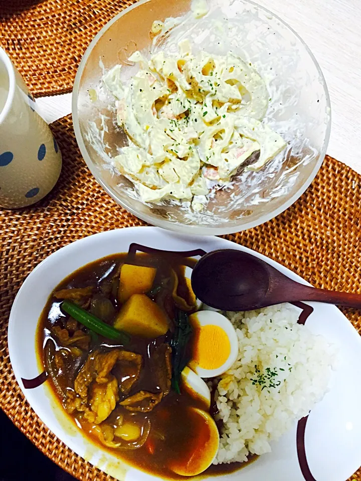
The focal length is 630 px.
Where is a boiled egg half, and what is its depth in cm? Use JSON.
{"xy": [212, 343], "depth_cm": 51.2}
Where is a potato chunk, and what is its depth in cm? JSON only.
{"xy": [142, 317], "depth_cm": 49.8}
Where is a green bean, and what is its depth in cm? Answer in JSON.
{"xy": [94, 322], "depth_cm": 49.8}
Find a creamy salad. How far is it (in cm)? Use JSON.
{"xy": [190, 123], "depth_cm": 47.7}
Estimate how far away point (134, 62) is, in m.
0.483
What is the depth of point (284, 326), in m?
0.512
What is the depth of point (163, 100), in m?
0.477
